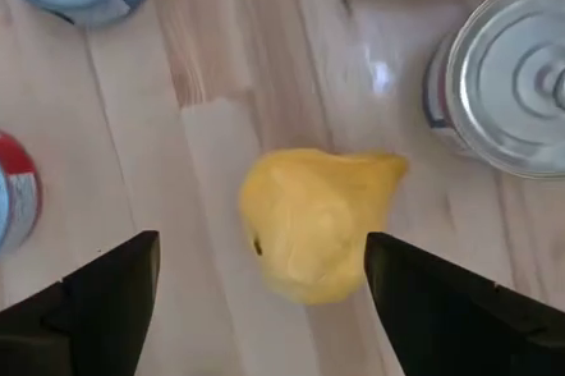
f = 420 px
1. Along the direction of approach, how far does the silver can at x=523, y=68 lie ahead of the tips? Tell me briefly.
8.7 cm along the approach axis.
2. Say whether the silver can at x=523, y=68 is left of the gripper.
no
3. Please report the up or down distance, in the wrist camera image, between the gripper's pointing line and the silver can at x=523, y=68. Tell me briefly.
Around 3.7 cm up, I think.
